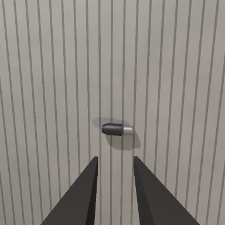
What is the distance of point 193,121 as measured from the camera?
0.249 metres

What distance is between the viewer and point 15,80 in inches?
10.21

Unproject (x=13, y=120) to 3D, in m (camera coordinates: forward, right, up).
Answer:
(0.271, -0.131, -0.011)

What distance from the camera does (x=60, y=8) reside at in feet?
0.778

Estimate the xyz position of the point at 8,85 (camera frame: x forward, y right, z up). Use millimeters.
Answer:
(262, -134, 34)

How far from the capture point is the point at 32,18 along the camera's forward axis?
0.796 ft

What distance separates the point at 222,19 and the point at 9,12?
0.246 meters

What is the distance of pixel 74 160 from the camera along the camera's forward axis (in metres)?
0.275

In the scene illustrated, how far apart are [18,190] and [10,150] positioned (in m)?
0.061

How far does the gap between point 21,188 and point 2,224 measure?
72 millimetres

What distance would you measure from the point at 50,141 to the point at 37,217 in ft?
0.395

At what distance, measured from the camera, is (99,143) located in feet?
0.874

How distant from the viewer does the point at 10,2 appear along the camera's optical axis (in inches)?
9.48

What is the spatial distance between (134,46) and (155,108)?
0.254 ft

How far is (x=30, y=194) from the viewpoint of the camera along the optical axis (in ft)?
0.956

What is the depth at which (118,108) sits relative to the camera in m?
0.255

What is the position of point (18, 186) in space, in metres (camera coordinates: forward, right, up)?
(0.291, -0.134, -0.105)
